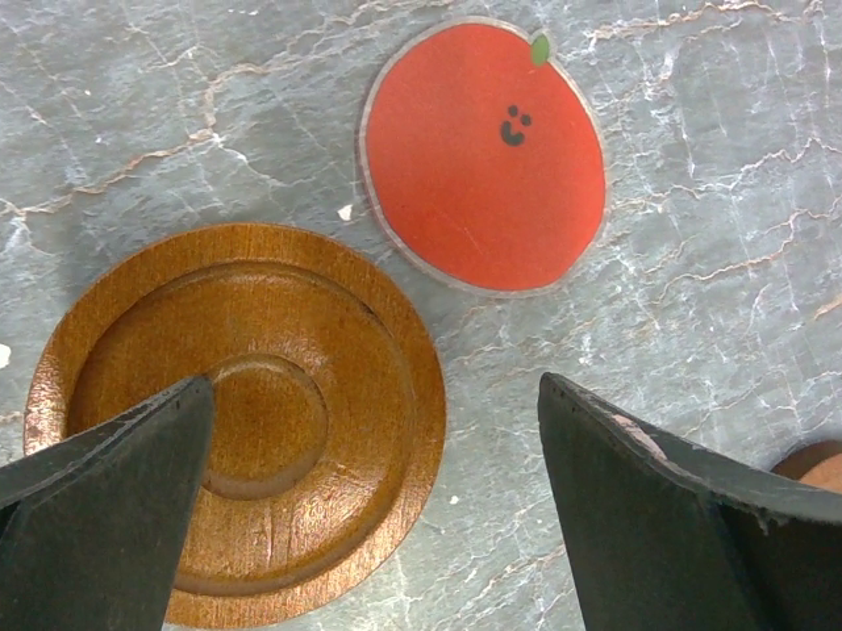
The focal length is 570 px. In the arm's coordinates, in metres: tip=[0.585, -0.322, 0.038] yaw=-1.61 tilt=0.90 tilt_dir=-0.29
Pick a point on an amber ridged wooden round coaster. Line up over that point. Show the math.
Amber ridged wooden round coaster: pixel (247, 303)
Going straight down, the gripper lands at: (362, 383)
Offset right in the image ≈ -0.031 m
Offset up in the image ≈ 0.022 m
Image right, in the arm's axes = (cos(yaw), sin(yaw)) = (cos(-1.61), sin(-1.61)) = (-0.039, -0.999)
Image up, in the arm's axes = (-sin(yaw), cos(yaw)) = (0.999, -0.039)
Move = offset right × image right + offset up × image up = -0.031 × (-0.039, -0.999) + 0.022 × (0.999, -0.039) = (0.023, 0.030) m
Target = tip + move = (0.585, -0.322) + (0.023, 0.030) = (0.608, -0.292) m
Distance to move = √(0.023² + 0.030²) = 0.038 m
Lined up before moving (within 0.02 m)? 0.038 ≥ 0.02, so no
